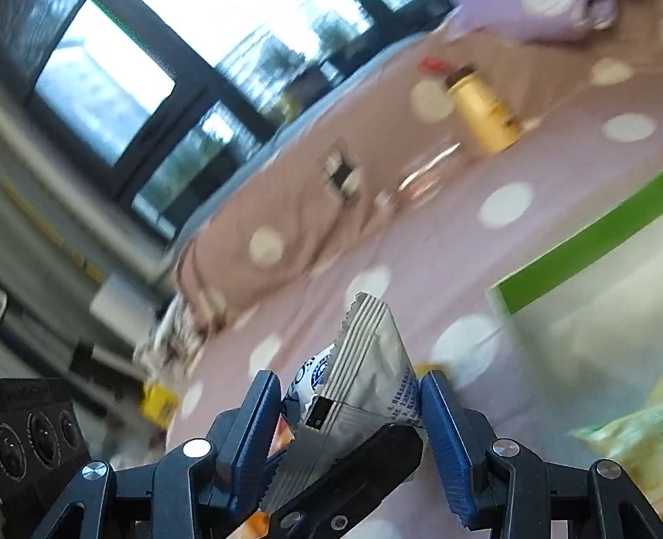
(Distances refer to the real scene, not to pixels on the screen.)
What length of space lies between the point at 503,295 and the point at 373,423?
0.172 m

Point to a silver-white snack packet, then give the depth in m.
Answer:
(359, 383), 0.108 m

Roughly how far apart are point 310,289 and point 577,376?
435 millimetres

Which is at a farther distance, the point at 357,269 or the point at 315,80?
the point at 315,80

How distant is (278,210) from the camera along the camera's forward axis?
66.5 centimetres

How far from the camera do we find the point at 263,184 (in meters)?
0.662

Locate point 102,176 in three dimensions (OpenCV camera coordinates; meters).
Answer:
(-0.947, -0.391, 1.246)

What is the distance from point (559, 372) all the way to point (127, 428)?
2.635m

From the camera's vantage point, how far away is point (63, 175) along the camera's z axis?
1135mm

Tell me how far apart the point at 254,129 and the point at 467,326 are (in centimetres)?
111.3

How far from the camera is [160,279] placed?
1.398 meters

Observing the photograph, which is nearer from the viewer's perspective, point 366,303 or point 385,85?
point 366,303

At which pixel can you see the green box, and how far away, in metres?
[618, 219], 0.194 metres

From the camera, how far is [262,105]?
120.9 centimetres

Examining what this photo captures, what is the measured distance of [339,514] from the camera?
83 mm

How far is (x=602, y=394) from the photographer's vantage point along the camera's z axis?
18.3 cm

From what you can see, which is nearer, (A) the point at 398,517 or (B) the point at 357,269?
(A) the point at 398,517

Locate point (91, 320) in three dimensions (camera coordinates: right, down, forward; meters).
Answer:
(-1.066, 0.210, 1.343)

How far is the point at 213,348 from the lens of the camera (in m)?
0.707
